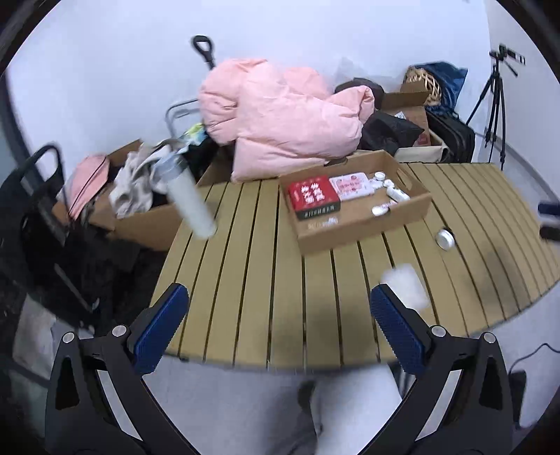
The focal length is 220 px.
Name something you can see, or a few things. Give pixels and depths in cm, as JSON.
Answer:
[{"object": "cardboard tray", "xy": [364, 229], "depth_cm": 39.9}]

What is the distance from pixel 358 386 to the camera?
23.8cm

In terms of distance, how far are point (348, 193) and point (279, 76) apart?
42.8 cm

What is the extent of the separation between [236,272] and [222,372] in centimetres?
56.4

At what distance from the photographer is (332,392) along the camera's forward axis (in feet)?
0.805

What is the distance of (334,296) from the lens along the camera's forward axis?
355 millimetres

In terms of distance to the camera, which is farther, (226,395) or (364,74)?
(364,74)

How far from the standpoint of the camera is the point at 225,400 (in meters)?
0.593

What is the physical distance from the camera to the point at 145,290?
2.071 ft

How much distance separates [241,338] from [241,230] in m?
0.262

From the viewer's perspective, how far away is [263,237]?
19.14 inches

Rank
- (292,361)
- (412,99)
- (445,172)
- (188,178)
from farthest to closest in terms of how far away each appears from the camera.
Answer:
(412,99)
(445,172)
(188,178)
(292,361)

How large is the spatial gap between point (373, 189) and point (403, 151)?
0.243m

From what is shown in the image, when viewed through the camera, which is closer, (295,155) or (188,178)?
(188,178)

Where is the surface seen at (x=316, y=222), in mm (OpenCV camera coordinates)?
(86, -1, 481)

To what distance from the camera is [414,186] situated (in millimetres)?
432

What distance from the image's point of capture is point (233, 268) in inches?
17.35

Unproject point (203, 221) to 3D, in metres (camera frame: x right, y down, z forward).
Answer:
(-0.175, -0.003, 0.486)
